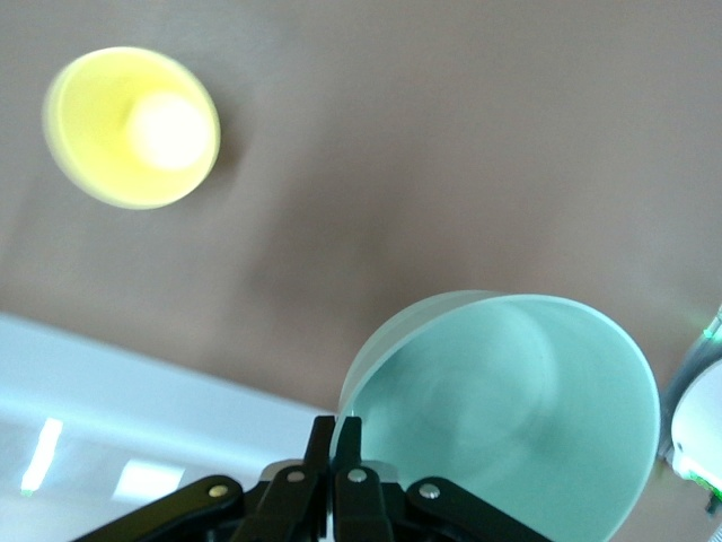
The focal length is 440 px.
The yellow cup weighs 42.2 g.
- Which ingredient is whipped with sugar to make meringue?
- Egg whites
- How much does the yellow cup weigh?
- The yellow cup weighs 42.2 g.
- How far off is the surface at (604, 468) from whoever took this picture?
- roughly 17.0 centimeters
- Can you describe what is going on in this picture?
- A black gripper reaches in from the bottom, with its fingertips at the rim of a pale mint-green container. A yellow cup sits on the brownish-grey surface at the upper left. A shiny pale surface fills the lower left, and part of a white rounded object shows at the right edge.
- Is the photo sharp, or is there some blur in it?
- It is somewhat blurry, most noticeably around the edges of the yellow cup.
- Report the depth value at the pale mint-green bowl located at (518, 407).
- roughly 20.2 centimeters
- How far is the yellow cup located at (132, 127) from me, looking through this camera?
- roughly 28.7 centimeters
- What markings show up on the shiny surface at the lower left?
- Bright white light reflections
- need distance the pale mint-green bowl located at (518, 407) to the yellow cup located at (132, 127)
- roughly 28.8 centimeters
